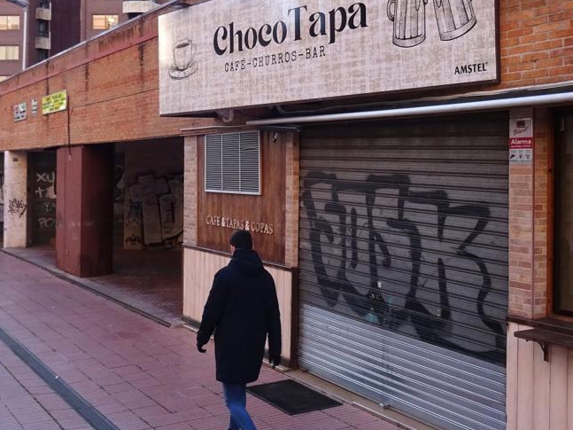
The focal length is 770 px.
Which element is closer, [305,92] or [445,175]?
[445,175]

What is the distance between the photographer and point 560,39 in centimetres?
537

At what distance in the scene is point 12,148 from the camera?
22.1m

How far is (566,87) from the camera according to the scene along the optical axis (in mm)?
5194

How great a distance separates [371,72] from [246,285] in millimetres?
2434

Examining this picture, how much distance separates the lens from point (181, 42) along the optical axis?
10.6 meters

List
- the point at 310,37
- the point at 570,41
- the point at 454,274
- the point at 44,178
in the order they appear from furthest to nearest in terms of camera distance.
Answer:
1. the point at 44,178
2. the point at 310,37
3. the point at 454,274
4. the point at 570,41

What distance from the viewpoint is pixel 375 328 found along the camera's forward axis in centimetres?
759

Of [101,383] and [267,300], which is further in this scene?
[101,383]

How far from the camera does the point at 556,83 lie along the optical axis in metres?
5.39

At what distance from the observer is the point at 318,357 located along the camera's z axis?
8.52 metres

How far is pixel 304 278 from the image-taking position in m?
8.75

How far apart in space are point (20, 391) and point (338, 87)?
447 centimetres

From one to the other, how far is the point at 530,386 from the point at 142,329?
6.68 m

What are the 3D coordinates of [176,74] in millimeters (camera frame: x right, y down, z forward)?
(-1554, -1981, 10716)

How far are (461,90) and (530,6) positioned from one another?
907 millimetres

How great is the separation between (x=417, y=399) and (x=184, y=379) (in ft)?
8.85

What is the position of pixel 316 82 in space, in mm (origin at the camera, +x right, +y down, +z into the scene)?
(311, -1365, 7828)

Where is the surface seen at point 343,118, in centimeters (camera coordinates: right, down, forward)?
(55, -93, 732)

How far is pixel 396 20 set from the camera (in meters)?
6.76

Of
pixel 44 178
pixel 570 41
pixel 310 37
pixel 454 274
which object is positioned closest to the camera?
pixel 570 41

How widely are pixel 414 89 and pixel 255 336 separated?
251cm
